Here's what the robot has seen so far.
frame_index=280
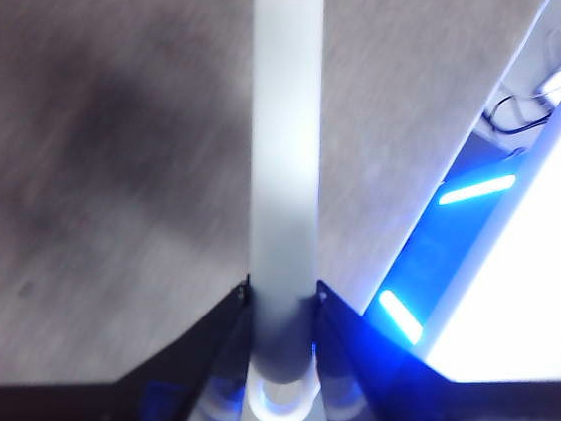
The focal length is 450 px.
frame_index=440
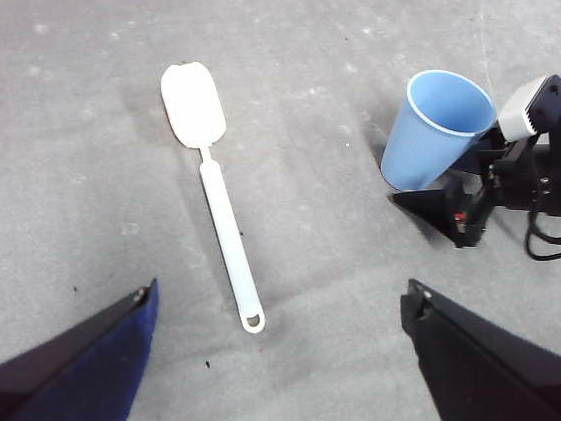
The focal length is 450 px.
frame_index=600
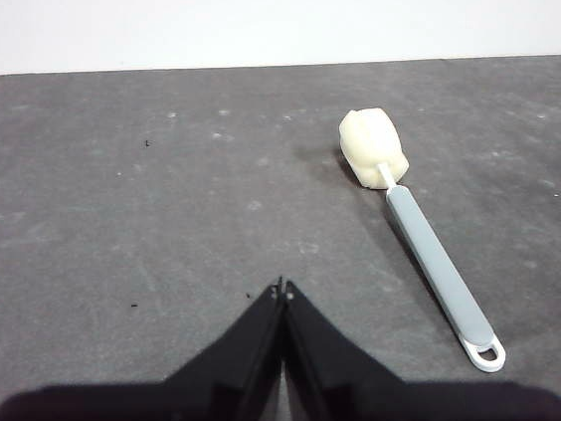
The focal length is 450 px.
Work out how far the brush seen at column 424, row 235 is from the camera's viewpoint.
33 cm
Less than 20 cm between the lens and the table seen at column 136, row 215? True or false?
False
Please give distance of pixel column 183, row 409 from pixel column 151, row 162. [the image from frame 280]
17 cm
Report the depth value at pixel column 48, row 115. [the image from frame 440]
46 cm
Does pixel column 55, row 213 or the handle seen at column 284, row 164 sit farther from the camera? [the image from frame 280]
Pixel column 55, row 213
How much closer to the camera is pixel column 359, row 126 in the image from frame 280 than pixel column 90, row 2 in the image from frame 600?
38 cm
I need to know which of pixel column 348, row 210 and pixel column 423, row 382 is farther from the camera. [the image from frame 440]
Pixel column 348, row 210
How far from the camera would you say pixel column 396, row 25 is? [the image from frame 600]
73 cm
